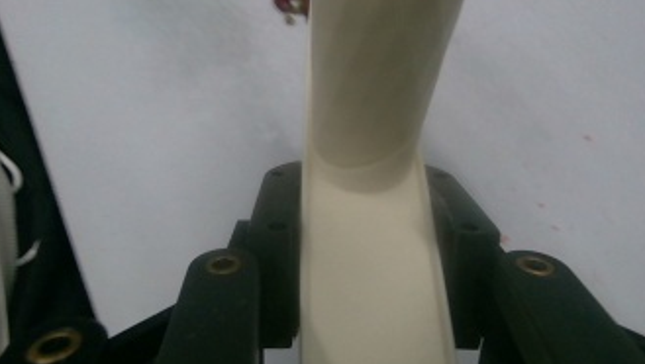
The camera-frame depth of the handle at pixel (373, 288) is 79 mm.
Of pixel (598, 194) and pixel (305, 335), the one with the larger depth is pixel (598, 194).
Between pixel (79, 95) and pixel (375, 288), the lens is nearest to pixel (375, 288).
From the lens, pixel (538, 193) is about 194 mm away.
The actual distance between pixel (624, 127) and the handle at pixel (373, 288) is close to 194 mm.
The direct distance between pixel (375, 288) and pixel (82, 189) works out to 176 mm.
